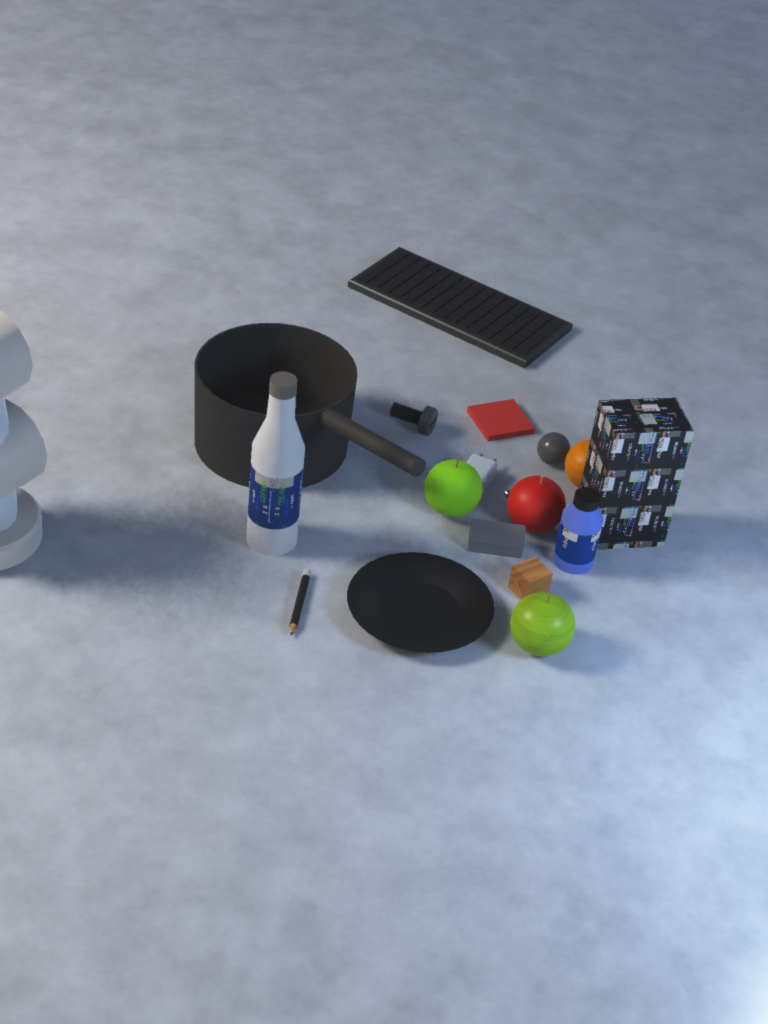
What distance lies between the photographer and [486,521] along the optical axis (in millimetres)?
2069

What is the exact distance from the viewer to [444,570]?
2.015 m

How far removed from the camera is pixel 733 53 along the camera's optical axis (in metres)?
3.266

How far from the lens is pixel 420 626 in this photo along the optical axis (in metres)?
1.949

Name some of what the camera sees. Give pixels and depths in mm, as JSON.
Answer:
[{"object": "ball", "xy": [553, 448], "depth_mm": 2184}, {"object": "plate", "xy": [420, 602], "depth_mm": 1981}]

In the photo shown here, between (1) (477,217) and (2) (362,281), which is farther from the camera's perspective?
(1) (477,217)

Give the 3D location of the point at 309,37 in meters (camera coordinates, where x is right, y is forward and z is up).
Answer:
(-0.135, 3.135, 0.861)

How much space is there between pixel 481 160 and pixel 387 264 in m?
0.411

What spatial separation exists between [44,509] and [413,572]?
0.444 metres

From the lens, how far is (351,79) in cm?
301.9

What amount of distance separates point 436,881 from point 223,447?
2.142ft

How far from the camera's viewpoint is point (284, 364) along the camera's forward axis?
223.0 cm

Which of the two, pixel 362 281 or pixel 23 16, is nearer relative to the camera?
pixel 362 281

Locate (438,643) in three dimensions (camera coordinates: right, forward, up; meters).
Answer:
(0.061, 1.920, -0.146)

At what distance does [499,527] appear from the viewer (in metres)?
2.063

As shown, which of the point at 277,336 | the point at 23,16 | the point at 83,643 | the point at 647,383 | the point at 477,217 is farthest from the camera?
the point at 23,16

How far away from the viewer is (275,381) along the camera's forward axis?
74.68 inches

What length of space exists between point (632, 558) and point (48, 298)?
0.897 m
